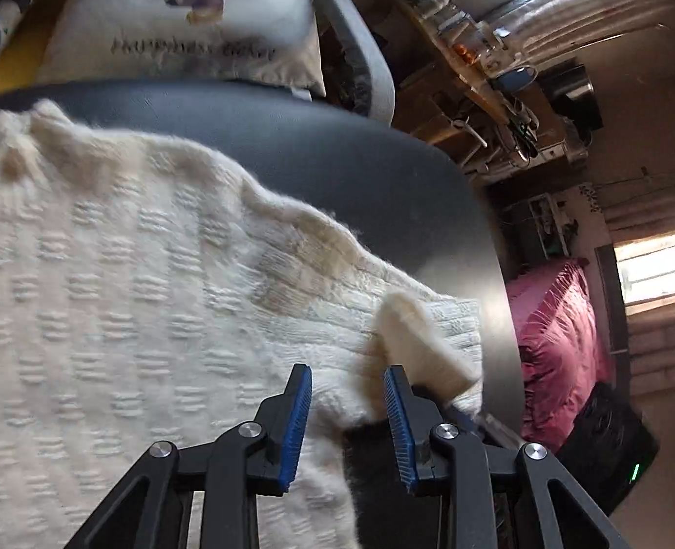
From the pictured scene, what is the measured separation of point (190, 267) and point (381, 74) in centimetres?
42.6

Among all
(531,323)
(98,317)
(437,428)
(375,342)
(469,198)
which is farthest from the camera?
(531,323)

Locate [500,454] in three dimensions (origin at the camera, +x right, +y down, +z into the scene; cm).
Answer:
(4.6, 5.0, 6.5)

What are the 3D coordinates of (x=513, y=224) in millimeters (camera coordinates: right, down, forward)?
(1427, -426, 2149)

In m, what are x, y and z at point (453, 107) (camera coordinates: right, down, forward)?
(0.409, -0.605, 0.911)

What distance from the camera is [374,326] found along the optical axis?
0.728ft

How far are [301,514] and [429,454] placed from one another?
132mm

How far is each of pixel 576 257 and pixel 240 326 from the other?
2643 millimetres

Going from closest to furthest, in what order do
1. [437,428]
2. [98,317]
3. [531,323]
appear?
[437,428] → [98,317] → [531,323]

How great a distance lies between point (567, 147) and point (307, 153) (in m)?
2.020

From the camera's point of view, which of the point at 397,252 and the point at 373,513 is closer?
the point at 373,513

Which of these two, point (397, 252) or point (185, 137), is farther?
point (397, 252)

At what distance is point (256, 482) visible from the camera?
61 millimetres

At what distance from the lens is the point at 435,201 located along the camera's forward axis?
0.362m

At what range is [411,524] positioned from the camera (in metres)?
0.195

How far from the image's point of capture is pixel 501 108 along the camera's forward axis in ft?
3.200

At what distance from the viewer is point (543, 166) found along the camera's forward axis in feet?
6.209

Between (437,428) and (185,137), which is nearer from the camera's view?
(437,428)

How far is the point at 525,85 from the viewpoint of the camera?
3.961 ft

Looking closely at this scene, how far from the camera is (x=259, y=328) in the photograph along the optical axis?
0.167 metres

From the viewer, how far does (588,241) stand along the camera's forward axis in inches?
71.19

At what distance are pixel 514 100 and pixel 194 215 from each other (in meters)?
1.618

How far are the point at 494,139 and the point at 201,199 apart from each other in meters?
1.492
